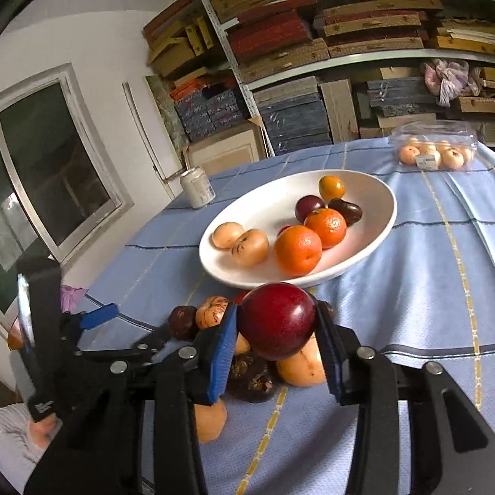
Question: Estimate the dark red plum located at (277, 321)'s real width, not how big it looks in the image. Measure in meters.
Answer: 0.038 meters.

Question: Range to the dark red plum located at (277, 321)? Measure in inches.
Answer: 4.0 inches.

